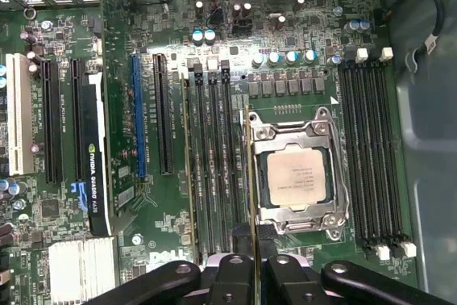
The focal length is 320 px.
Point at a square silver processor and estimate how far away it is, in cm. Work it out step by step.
Position in the image: (292, 145)
Edges: (296, 122), (304, 230)
Span in the image = sqrt((304 - 296)^2 + (230 - 122)^2) = 108 px
True span: about 8.2 cm
Depth = focal length * true span / span in the image = 320 * 8.2 / 108 = 24.3 cm
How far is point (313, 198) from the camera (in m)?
0.24
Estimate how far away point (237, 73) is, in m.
0.25
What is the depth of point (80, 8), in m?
0.25
